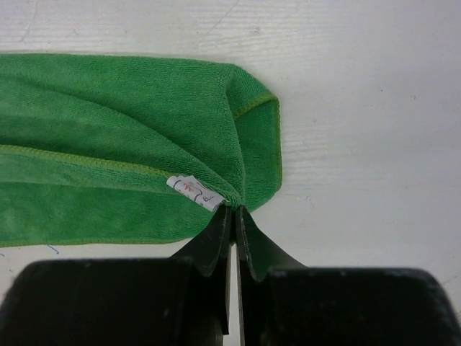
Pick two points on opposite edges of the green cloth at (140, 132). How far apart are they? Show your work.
True size ≈ 15.0 cm
Edges: (140, 57), (140, 242)
Size in the image = 242 - 57 = 185 px
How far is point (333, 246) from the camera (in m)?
0.25
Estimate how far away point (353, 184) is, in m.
0.23
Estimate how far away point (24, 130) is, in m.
0.21
